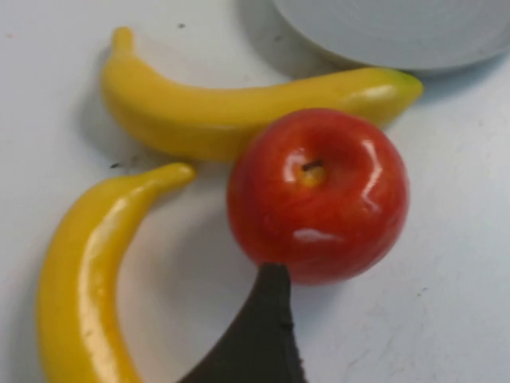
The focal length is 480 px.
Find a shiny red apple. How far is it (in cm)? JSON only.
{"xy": [317, 199], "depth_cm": 18.5}
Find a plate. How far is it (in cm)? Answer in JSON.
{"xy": [433, 36], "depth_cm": 29.2}
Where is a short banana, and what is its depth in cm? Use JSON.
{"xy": [195, 123], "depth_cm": 24.4}
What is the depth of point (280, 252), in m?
0.188
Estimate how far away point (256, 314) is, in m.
0.082
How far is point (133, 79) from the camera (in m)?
0.258
